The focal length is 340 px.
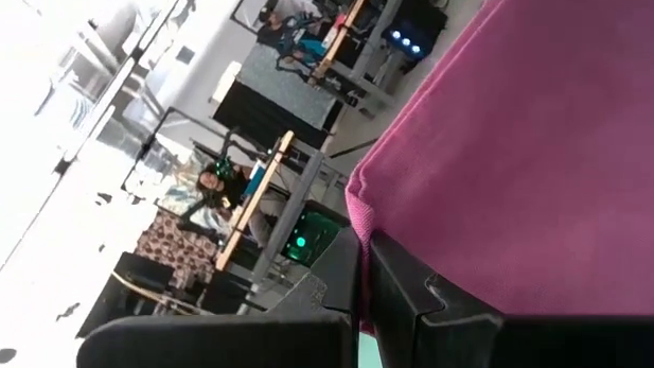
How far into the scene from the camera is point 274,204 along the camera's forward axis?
3.295 meters

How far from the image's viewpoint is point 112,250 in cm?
348.8

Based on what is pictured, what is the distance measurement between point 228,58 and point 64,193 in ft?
7.316

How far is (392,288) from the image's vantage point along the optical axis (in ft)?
0.236

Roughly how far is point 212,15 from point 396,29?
2177 mm

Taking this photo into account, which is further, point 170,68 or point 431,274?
point 170,68

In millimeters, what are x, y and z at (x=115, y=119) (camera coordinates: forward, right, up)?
(3571, -2205, 673)

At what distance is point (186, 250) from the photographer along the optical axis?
3.383 meters

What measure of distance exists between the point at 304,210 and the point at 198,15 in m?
2.717

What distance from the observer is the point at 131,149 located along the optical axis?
361.7cm

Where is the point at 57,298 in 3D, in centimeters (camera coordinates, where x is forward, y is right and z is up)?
(326.1, -257.5, -109.5)

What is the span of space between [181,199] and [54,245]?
1199 mm

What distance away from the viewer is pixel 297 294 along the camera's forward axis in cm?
6.6

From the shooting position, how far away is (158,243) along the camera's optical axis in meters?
3.347

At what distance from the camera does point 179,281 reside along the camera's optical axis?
3.335 m

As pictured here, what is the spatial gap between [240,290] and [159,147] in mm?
1757

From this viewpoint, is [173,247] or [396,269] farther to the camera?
[173,247]

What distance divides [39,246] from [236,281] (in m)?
1.844

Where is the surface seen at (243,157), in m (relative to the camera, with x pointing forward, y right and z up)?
(3.639, -0.884, 0.279)

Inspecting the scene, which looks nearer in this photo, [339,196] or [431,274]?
[431,274]

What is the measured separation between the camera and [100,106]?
11.399 ft
